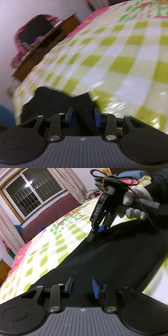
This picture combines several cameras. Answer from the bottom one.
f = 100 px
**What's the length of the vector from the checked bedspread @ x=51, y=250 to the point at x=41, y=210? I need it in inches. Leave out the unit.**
74.2

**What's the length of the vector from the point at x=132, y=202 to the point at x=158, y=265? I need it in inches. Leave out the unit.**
5.8

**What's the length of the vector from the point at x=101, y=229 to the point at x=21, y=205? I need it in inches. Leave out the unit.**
98.6

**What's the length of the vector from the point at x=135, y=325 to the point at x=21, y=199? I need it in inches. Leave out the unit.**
107.1

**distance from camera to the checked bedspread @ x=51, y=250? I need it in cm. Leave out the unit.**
46.9

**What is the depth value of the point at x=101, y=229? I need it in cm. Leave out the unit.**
26.9

